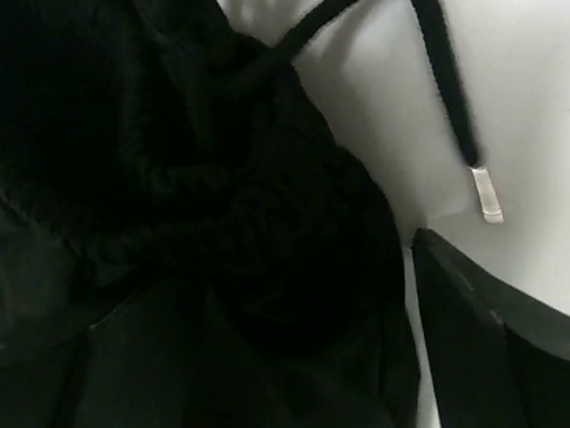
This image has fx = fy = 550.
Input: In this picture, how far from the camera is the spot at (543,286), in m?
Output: 0.140 meters
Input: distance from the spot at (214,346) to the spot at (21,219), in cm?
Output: 5.1 centimeters
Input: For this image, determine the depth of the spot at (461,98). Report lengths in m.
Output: 0.122 meters
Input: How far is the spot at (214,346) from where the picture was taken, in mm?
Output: 131 millimeters
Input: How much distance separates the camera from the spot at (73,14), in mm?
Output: 122 millimeters
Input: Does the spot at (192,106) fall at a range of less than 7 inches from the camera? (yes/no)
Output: yes
